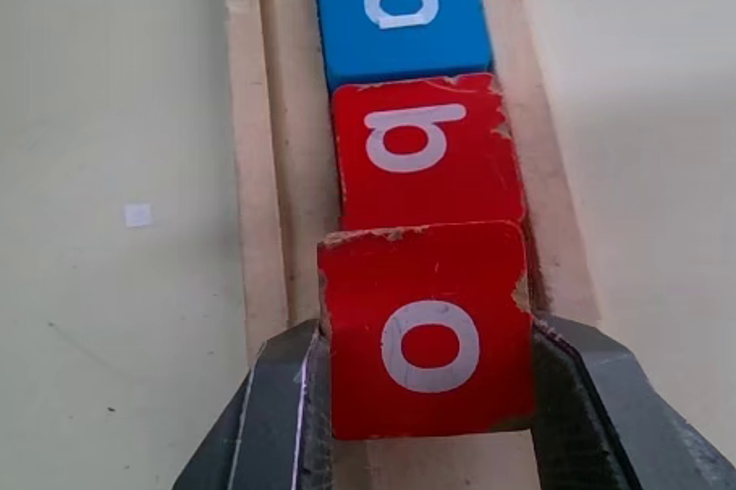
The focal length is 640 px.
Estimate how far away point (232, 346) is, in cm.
11.7
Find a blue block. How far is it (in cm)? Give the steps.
Location: (398, 2)
Edge pixels: (321, 18), (480, 0)
Apparent size = √((480 - 321)² + (18 - 0)²) = 160 px
Real size ≈ 3.1 cm
Depth = focal length · real size / apparent size = 640 · 3.1 / 160 = 12.4 cm
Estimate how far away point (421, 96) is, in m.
0.116
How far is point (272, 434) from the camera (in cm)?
6.8
